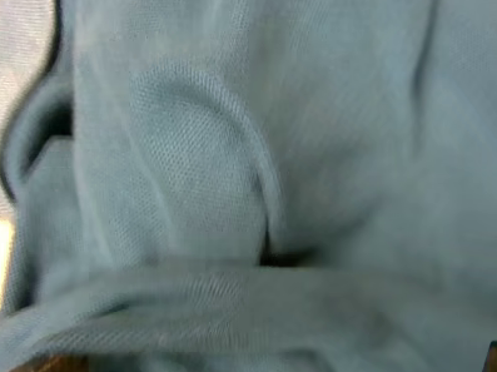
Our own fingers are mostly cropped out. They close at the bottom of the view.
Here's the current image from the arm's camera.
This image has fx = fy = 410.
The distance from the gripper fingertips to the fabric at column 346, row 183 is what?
88 mm
